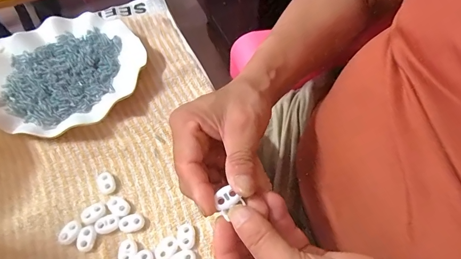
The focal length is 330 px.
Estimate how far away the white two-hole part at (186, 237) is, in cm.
28.9
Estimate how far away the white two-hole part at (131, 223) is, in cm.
29.7
